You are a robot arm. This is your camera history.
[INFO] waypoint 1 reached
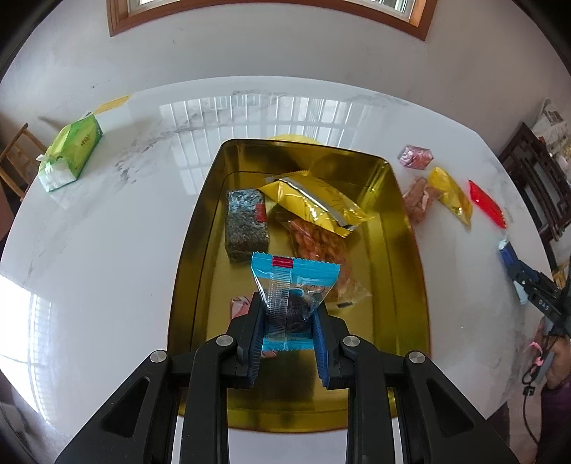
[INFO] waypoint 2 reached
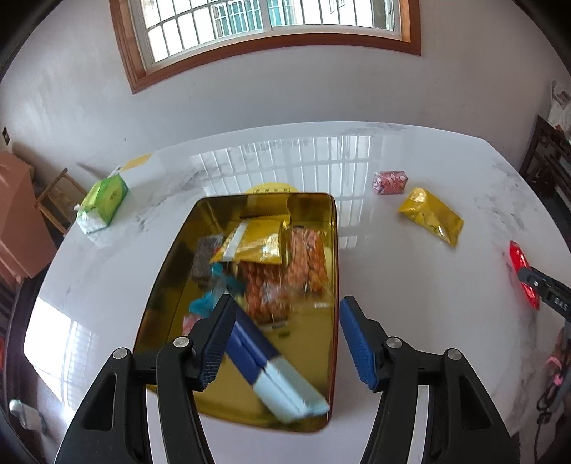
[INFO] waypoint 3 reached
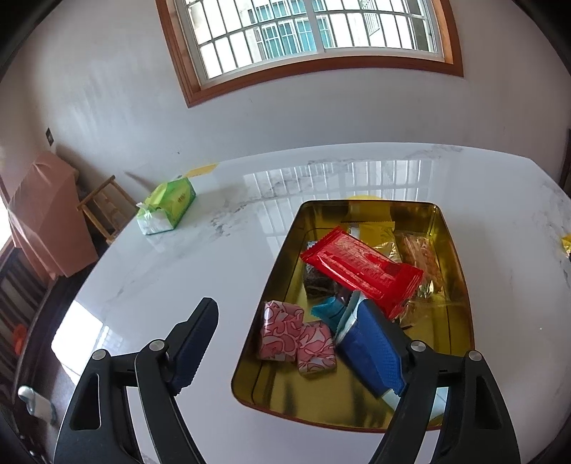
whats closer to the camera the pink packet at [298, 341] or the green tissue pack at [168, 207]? The pink packet.
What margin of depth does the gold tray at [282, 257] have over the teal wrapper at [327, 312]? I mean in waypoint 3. Around 4.1 centimetres.
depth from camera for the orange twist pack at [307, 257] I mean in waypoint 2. Around 22.5 centimetres.
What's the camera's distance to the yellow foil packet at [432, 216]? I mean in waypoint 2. Around 25.2 centimetres.
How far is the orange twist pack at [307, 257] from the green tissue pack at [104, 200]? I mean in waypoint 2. Around 45.6 centimetres.
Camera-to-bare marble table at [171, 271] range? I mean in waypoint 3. Around 31.9 centimetres.
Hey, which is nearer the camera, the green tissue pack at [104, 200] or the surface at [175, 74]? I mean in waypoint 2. The green tissue pack at [104, 200].
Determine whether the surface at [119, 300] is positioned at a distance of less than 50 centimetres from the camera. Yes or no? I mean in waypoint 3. Yes.
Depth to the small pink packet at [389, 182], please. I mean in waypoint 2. Around 29.3 centimetres.
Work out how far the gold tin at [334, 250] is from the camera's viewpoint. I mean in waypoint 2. Around 21.6 centimetres.
